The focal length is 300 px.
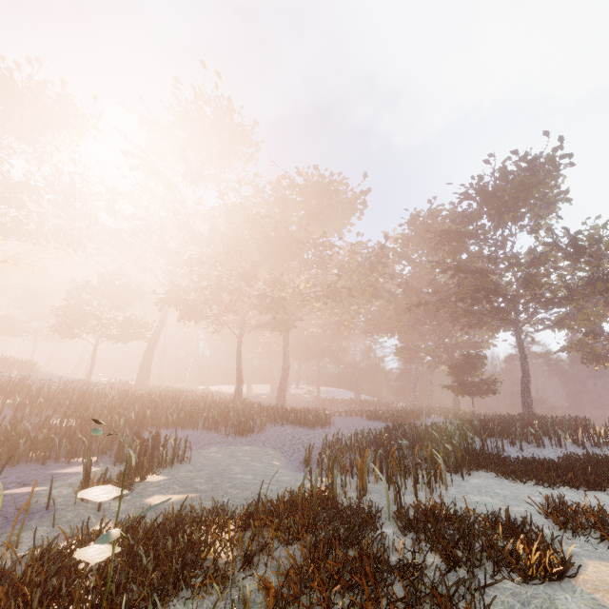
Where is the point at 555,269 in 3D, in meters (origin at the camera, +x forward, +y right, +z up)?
(27.16, 22.36, 3.10)

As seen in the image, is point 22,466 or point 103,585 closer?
point 103,585

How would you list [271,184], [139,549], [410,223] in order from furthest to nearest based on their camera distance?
[410,223] > [271,184] > [139,549]

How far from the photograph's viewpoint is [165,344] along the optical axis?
189 ft

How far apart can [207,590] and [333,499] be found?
11.4 ft

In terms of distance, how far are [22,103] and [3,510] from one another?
33.8 meters

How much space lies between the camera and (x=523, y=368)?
1205 inches

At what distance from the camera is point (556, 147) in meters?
28.3

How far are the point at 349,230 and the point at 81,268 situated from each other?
4846 centimetres

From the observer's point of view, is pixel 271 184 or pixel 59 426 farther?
pixel 271 184

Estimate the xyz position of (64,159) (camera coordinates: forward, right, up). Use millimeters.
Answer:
(31562, -24905, 15042)

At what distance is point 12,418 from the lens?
14281 mm

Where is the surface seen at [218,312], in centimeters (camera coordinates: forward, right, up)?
(3303, -934, -88)

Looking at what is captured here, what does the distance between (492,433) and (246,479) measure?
19084mm

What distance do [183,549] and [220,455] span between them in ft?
34.7

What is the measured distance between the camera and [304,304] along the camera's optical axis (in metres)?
37.2

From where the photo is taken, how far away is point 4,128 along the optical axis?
88.3 ft

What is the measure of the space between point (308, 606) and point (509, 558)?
309 cm

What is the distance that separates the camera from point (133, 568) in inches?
177

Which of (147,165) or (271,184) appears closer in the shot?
(147,165)

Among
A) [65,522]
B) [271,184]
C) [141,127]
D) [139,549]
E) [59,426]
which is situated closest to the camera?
[139,549]

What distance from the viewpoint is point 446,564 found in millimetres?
4660

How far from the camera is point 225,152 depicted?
40844mm
